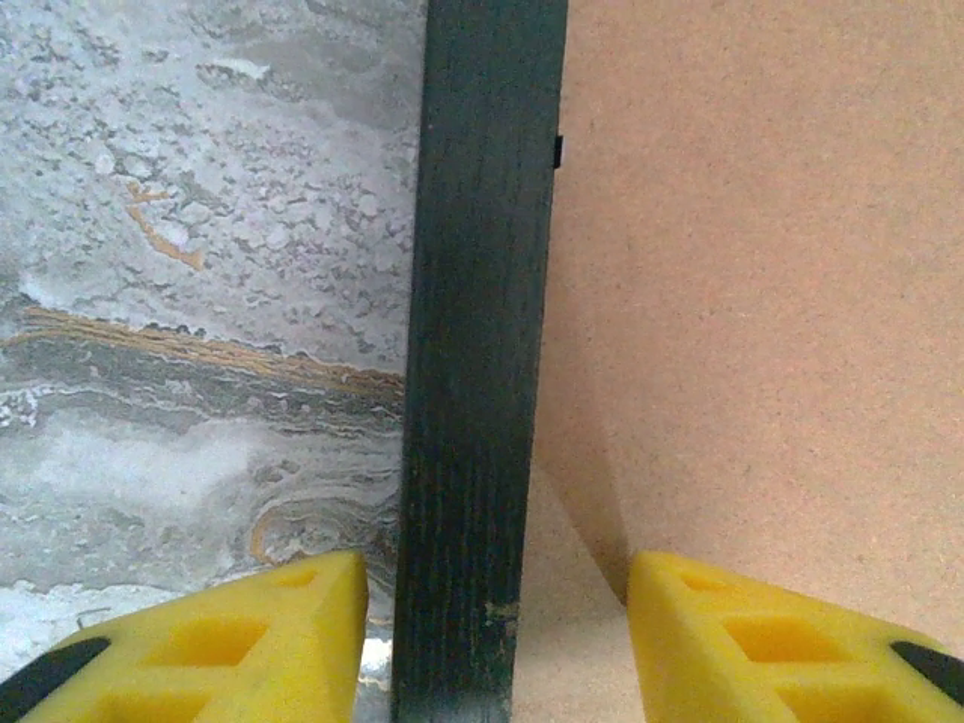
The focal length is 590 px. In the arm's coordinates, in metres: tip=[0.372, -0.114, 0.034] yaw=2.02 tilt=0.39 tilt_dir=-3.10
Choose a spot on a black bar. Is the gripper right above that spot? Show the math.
Black bar: pixel (493, 51)
Spot straight below the gripper: (497, 584)
Error right in the image ≈ -0.002 m
Error up in the image ≈ 0.077 m
Image right, in the arm's axes = (cos(yaw), sin(yaw)) = (cos(2.02), sin(2.02)) = (-0.434, 0.901)
Image up, in the arm's axes = (-sin(yaw), cos(yaw)) = (-0.901, -0.434)
Move = error right × image right + error up × image up = -0.002 × (-0.434, 0.901) + 0.077 × (-0.901, -0.434) = (-0.069, -0.035) m
Goal = tip + move = (0.372, -0.114) + (-0.069, -0.035) = (0.303, -0.149) m
Distance to move = √((-0.069)² + (-0.035)²) = 0.077 m
Lined up (within 0.02 m)? 0.077 ≥ 0.02, so no
